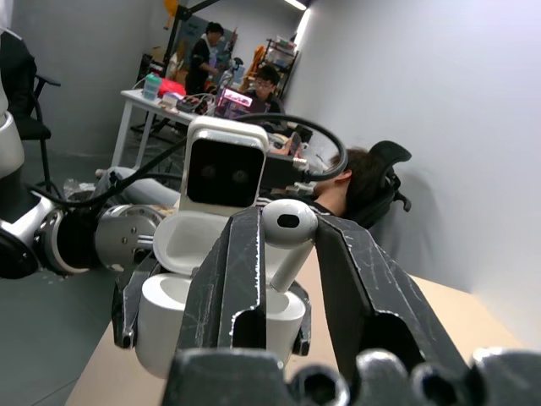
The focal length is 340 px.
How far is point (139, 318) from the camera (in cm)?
11.9
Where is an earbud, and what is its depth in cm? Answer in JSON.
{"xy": [290, 223], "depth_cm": 10.0}
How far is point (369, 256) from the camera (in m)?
0.07
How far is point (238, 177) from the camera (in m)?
0.18
